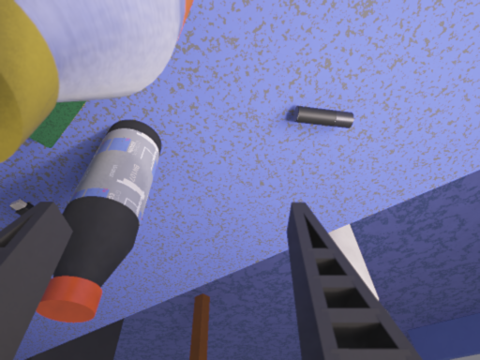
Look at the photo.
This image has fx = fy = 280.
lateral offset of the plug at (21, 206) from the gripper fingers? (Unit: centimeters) Something like 22.0 cm to the left.
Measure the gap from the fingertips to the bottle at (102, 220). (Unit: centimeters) 9.1 cm, roughly.
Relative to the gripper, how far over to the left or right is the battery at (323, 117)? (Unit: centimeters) I'd say 9.5 cm to the right.
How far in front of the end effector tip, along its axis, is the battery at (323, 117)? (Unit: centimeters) 14.6 cm.
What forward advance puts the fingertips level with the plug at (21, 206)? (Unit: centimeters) It's 14.3 cm.
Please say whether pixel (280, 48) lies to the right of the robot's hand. yes
